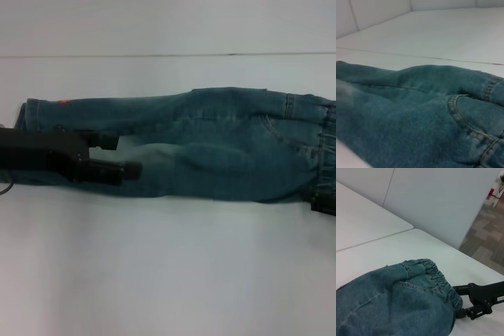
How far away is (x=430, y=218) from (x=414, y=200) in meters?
0.102

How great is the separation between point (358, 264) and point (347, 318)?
7.70 inches

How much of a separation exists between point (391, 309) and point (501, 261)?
289.0cm

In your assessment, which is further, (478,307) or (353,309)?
(478,307)

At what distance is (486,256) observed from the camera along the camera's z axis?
9.593 feet

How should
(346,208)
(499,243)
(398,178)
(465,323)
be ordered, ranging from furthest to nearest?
(499,243)
(398,178)
(346,208)
(465,323)

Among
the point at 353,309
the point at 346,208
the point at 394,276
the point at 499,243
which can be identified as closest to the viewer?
the point at 353,309

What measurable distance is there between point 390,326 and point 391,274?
0.096 metres

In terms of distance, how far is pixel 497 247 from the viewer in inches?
136.77

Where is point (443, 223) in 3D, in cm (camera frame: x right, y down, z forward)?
(9.4, -11.5, 86.0)

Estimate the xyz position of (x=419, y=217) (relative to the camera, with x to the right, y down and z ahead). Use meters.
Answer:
(-0.004, -0.145, 0.898)

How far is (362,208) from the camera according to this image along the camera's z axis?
0.832 meters

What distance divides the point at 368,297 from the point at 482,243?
3226 millimetres

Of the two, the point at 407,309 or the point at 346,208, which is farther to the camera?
the point at 346,208

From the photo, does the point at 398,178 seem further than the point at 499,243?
No

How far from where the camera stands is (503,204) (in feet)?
20.003

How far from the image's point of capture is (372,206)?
2.949 feet

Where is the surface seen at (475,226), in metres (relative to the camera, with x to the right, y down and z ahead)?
(1.093, -0.511, 4.186)

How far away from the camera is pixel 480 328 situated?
0.458 meters

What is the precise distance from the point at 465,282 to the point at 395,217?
0.425 metres

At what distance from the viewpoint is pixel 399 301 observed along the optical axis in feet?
1.225

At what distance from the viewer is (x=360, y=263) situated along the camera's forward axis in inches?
19.83

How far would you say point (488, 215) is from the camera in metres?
5.497
